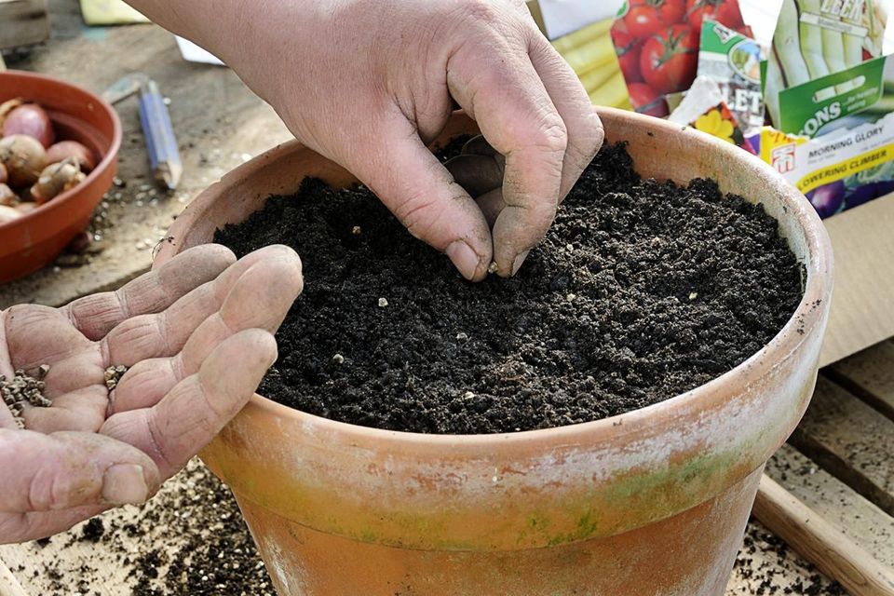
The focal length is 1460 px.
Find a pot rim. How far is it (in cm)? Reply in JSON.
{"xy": [611, 424], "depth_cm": 51.5}
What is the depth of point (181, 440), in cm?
53.3
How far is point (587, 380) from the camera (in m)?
0.561
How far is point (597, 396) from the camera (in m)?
0.555
